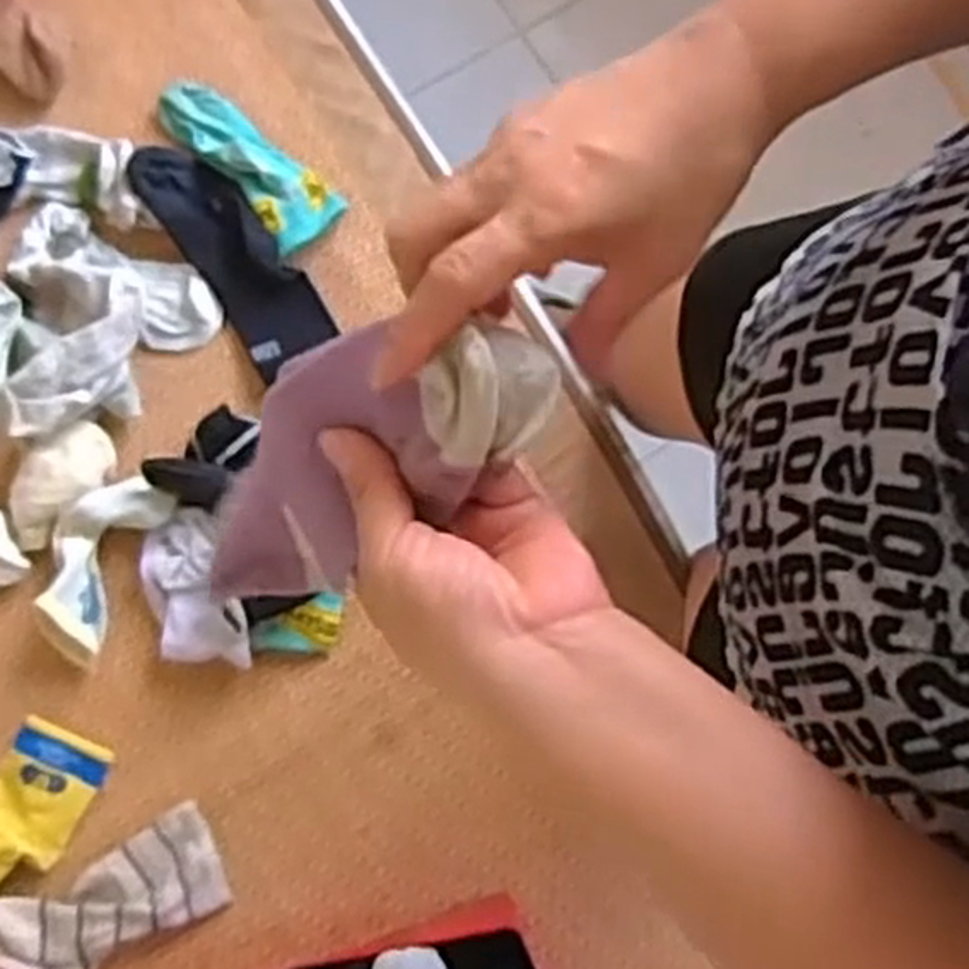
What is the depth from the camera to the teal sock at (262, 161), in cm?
87.2
